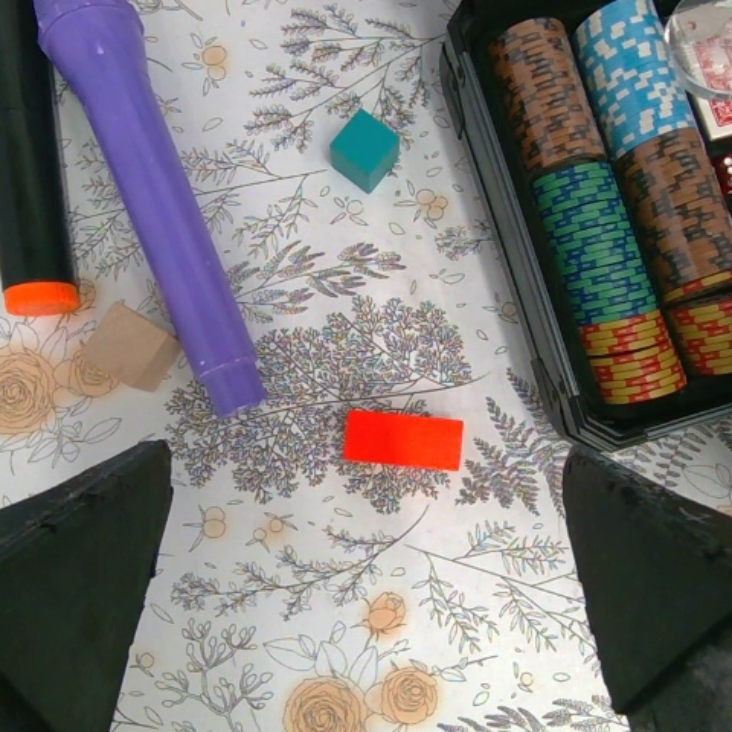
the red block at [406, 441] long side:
5.4 centimetres
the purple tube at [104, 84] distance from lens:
30.5 centimetres
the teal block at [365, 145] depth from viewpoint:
31.6 centimetres
